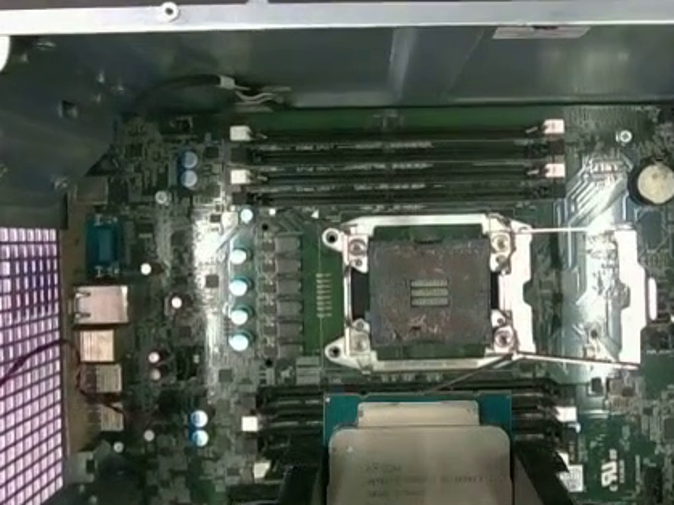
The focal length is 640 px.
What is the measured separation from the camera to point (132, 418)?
32.0 centimetres

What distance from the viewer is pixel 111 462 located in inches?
12.34

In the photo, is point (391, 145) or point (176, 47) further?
point (391, 145)

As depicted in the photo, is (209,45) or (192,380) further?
(192,380)

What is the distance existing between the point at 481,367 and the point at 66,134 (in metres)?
0.212

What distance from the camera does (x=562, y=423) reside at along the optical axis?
0.982 feet

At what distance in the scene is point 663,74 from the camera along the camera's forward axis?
0.840ft

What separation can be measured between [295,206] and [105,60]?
4.49 inches

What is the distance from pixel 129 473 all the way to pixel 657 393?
0.263 metres

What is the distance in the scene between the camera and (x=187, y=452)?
0.322 metres

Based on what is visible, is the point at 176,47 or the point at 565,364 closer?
the point at 176,47

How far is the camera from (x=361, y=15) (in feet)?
0.537

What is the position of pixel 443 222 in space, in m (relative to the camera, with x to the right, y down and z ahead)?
(0.053, -0.015, 0.312)

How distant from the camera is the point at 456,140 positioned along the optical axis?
1.016ft

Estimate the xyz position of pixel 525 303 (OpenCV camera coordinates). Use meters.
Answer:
(0.093, 0.025, 0.310)

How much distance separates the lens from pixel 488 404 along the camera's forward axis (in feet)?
0.519

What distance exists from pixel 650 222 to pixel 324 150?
167 millimetres

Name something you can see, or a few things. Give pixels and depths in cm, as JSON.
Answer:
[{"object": "cpu", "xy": [419, 497], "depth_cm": 15.1}]
